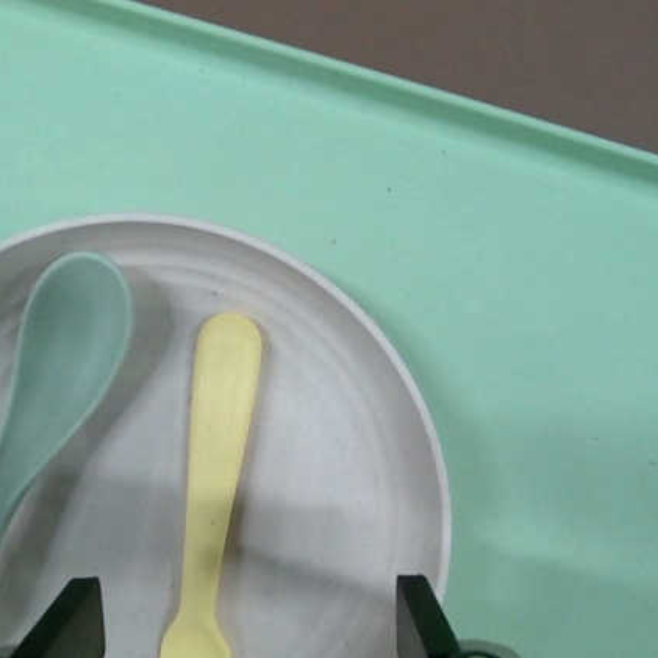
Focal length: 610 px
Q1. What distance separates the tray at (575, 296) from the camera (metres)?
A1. 0.208 m

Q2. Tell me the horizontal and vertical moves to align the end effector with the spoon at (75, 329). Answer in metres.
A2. left 0.058 m / up 0.071 m

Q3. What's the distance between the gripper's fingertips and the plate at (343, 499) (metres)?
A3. 0.059 m

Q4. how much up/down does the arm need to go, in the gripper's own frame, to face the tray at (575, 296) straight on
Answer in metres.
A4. up 0.082 m

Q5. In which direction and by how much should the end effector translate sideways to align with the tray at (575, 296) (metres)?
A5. right 0.110 m

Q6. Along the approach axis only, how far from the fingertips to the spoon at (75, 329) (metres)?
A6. 0.040 m

